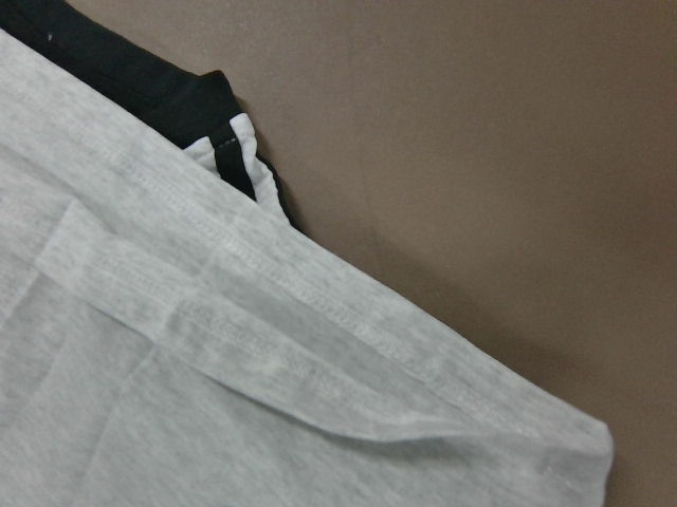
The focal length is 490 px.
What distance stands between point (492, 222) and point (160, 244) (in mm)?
129

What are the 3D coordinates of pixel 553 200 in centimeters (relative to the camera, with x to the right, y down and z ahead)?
(7.6, -1.8, 17.3)

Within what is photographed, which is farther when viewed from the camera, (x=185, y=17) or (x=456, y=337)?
(x=185, y=17)

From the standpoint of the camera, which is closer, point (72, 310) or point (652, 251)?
point (652, 251)

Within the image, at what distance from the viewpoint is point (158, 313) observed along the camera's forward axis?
19.4 cm

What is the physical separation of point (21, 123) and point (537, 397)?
0.773 ft

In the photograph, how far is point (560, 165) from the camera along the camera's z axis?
174 mm

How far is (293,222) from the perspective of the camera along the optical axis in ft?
0.62

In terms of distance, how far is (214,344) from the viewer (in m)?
0.19

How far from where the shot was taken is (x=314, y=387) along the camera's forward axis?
0.578ft

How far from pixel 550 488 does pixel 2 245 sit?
235 millimetres

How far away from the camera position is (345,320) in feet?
0.58

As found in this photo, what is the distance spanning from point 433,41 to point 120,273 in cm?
15.3

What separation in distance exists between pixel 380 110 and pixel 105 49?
0.12m

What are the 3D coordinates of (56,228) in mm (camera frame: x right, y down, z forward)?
(-119, -10, 205)

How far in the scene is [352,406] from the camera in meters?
0.17

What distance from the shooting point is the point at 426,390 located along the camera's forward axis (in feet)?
0.56

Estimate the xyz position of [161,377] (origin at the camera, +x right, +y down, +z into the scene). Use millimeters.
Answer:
(-70, 49, 191)

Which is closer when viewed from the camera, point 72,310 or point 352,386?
point 352,386

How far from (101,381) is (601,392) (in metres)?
0.19

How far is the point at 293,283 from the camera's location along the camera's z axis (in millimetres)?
184
